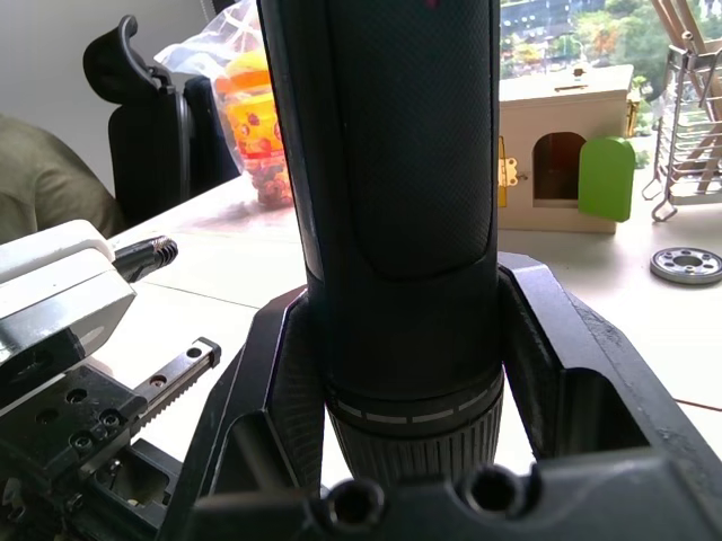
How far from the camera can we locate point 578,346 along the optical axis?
0.062m

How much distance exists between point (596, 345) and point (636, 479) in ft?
0.066

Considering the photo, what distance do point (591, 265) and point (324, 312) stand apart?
0.323 metres

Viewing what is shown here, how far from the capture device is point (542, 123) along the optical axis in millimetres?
349

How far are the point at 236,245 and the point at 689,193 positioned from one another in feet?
1.494

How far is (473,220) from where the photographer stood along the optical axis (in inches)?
2.70

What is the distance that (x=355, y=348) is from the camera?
0.250 ft

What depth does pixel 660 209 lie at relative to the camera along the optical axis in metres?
0.381

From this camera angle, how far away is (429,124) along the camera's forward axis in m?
0.061

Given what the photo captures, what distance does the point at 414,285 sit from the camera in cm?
7.0

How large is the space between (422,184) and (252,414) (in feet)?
0.133

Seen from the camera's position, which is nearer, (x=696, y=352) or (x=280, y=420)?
(x=280, y=420)

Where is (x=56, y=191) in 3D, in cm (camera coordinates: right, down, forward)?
(-58.8, -14.8, 83.3)

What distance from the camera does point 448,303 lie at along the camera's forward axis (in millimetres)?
72

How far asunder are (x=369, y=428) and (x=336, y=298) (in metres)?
0.027

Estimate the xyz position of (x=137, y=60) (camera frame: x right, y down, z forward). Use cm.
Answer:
(-44.2, -40.6, 84.9)

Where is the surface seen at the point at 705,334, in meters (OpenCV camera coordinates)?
(0.205, 0.040, 0.262)

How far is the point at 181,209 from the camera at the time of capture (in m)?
0.712

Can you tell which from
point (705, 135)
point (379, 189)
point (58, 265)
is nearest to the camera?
point (379, 189)

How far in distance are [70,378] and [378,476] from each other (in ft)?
0.337

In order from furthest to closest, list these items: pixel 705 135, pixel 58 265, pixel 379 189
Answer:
pixel 705 135 > pixel 58 265 > pixel 379 189

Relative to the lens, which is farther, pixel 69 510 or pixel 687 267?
pixel 687 267

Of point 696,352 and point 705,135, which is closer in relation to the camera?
point 696,352
